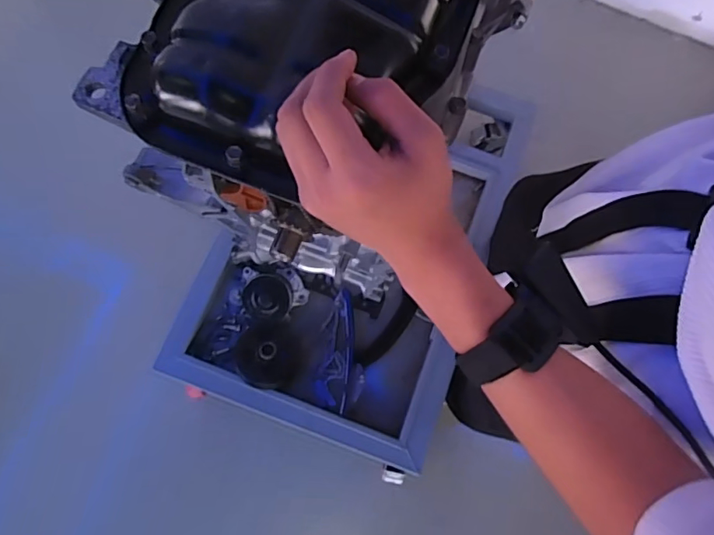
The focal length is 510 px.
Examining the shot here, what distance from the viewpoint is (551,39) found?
1639 millimetres

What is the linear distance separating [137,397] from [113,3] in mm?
1331

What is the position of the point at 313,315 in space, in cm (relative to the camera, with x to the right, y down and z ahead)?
(-9.6, 10.6, 114.6)

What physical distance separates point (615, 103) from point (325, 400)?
4.416 feet

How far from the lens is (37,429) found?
1653 mm

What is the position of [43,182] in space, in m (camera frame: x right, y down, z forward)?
(-1.122, -0.305, 1.845)

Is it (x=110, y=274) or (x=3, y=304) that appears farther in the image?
(x=110, y=274)

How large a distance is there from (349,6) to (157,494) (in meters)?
1.64

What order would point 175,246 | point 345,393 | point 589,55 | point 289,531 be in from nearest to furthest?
point 345,393 → point 289,531 → point 589,55 → point 175,246

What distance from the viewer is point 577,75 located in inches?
65.42

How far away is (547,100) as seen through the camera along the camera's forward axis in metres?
1.70

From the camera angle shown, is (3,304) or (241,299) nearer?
(241,299)

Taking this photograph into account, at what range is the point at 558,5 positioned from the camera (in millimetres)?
1594

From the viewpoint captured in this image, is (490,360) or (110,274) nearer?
(490,360)

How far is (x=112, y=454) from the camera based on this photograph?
168.3 centimetres

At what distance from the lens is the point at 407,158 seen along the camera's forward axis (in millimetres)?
270

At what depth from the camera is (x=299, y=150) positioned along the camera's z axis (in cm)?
27.0

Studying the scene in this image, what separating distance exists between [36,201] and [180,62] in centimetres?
185.5

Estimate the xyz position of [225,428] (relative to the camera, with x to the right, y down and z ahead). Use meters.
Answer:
(-0.466, 0.571, 1.821)

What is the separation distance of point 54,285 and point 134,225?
1.162ft

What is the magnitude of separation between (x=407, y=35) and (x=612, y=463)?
29.3cm

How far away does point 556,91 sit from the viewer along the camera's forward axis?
5.550 feet

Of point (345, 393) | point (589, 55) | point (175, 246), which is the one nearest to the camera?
point (345, 393)
